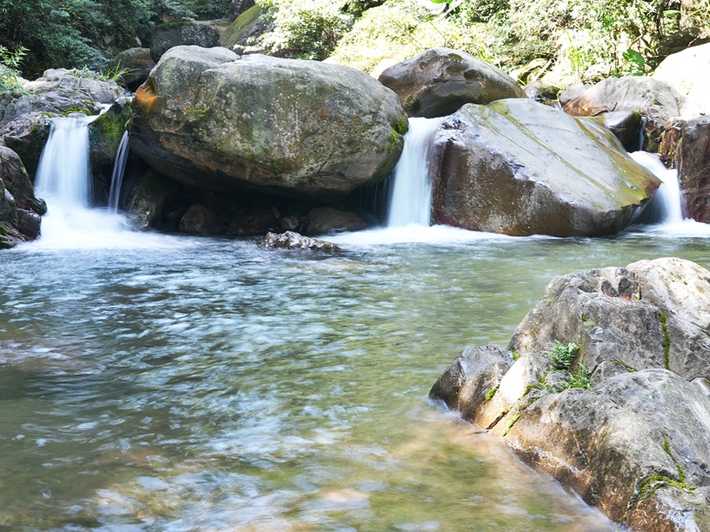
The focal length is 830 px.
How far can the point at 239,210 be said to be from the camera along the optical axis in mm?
12859

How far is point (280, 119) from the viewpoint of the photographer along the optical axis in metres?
11.2

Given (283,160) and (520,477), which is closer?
(520,477)

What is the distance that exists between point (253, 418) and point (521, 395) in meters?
1.41

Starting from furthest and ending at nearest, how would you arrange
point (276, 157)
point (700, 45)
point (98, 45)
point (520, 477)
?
point (98, 45) > point (700, 45) > point (276, 157) > point (520, 477)

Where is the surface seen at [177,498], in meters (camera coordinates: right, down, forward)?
(-0.73, 0.96, 3.38)

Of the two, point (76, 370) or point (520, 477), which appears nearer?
point (520, 477)

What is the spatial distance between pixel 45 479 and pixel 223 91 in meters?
8.26

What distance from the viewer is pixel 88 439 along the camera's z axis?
3.99m

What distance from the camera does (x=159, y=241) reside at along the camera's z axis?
11.6 metres

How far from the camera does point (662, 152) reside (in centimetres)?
1400

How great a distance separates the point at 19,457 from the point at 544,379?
8.43ft

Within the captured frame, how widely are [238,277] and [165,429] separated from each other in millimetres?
4667

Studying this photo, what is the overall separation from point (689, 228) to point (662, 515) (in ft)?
35.4

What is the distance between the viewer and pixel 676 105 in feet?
49.2

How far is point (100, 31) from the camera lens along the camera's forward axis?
953 inches

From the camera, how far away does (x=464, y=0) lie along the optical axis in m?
21.1

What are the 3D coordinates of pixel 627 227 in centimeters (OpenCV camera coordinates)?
(417, -59, 1283)

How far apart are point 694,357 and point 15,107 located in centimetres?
1214

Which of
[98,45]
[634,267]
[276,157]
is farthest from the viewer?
[98,45]

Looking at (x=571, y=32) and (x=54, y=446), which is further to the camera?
(x=571, y=32)

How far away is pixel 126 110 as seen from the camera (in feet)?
41.7

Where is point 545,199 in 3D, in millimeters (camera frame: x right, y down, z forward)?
(2714, -944, 11951)
